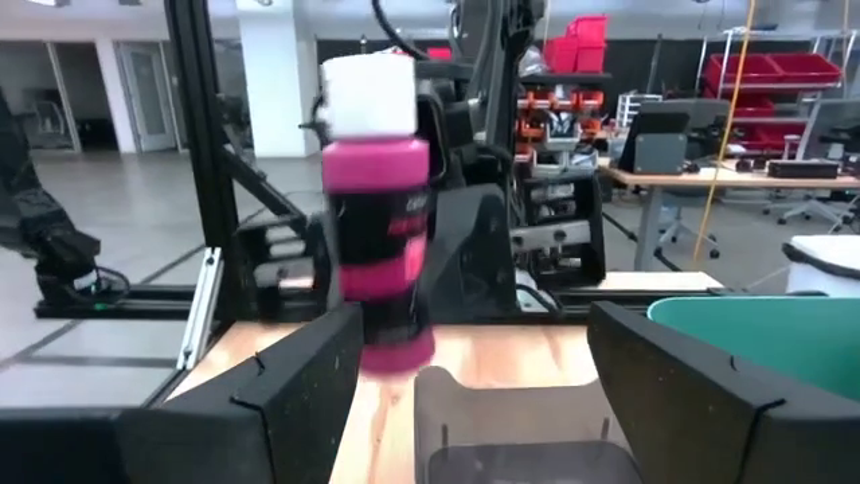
TCP lateral offset to the bottle located at (376, 230) (metres) ... left: 0.028
the bottle located at (376, 230) along-axis distance ahead of gripper (metres) ... 0.031
Own-frame vertical end effector shift toward the bottle located at (376, 230) ... up
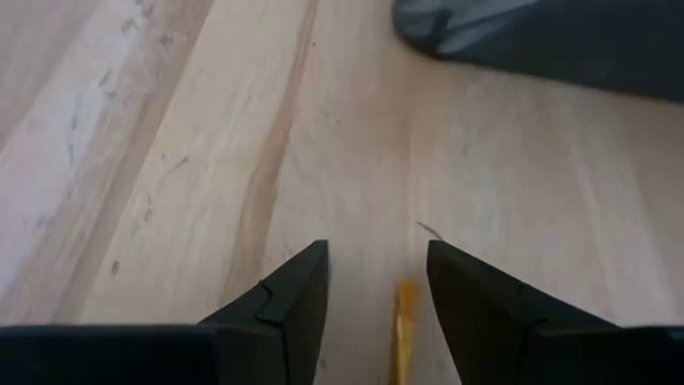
TCP lateral offset to the brush located at (406, 320) (metres) ... right: 0.008
Own-frame vertical end effector shift toward the brush located at (406, 320) ... down
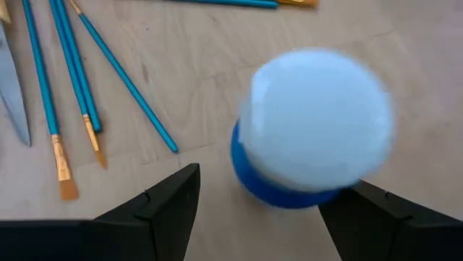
TCP lateral offset to the blue paint bottle located at (307, 130) (metres) ... right: 0.009
Own-frame vertical end effector shift toward the blue paint bottle located at (307, 130) ... up
